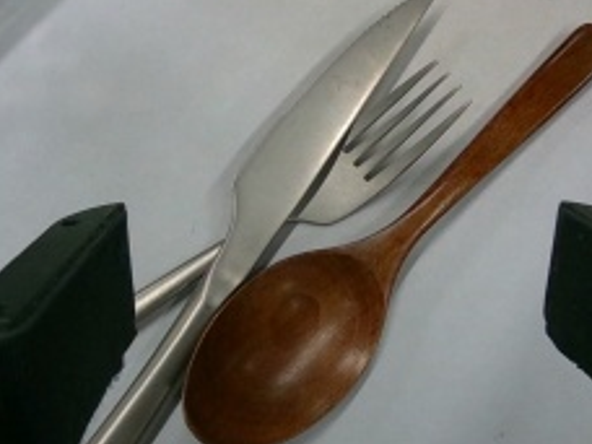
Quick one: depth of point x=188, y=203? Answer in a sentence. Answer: The depth of point x=188, y=203 is 18.1 cm.
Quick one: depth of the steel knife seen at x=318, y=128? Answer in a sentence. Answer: The depth of the steel knife seen at x=318, y=128 is 17.6 cm.
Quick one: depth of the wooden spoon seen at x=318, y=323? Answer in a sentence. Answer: The depth of the wooden spoon seen at x=318, y=323 is 16.2 cm.
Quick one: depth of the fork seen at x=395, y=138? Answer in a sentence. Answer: The depth of the fork seen at x=395, y=138 is 18.0 cm.
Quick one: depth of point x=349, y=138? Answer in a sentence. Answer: The depth of point x=349, y=138 is 18.0 cm.
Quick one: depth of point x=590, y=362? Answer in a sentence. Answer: The depth of point x=590, y=362 is 8.9 cm.
